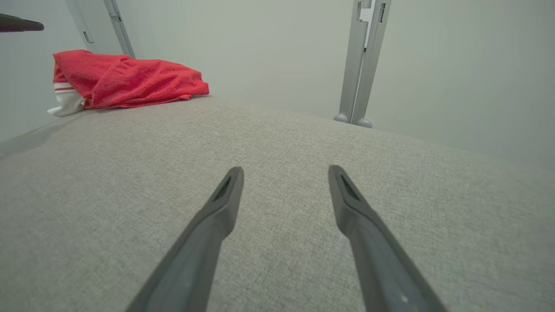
From where the picture was taken, the surface at (346, 196) is about 8.7 centimetres away.
Between the surface at (134, 70) and the surface at (288, 126), the one that lies farther from the camera is the surface at (134, 70).
The range from the camera to the surface at (132, 117) is 32.2 centimetres.
